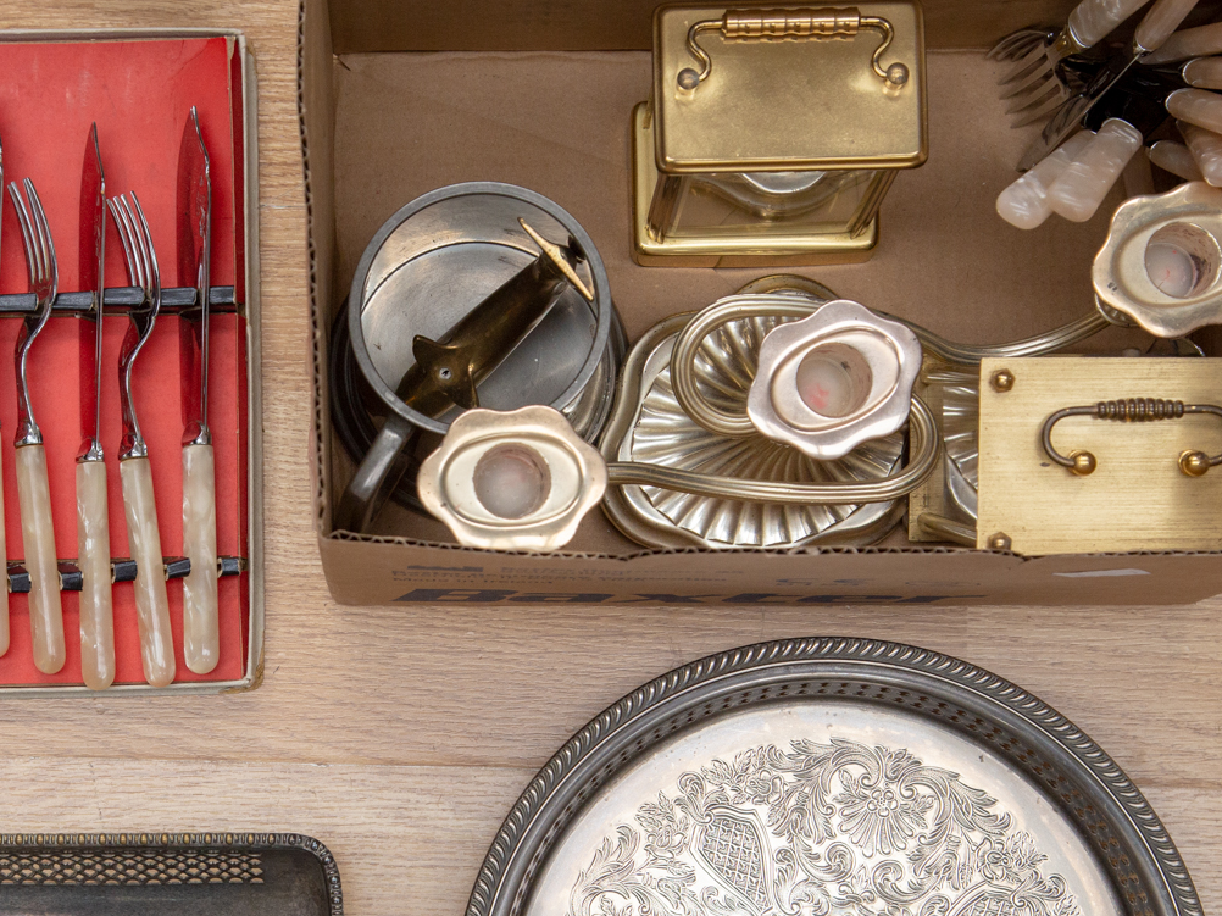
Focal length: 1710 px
### How wide is the scalloped silver dish at x=727, y=456 from the gripper's point of view (centimetres)?
11.3

### Say the depth of the scalloped silver dish at x=727, y=456. (Unit: centimetres)
65.5

### Range to the red velvet lined cutlery box at x=60, y=361 (centimetres)?
67.0

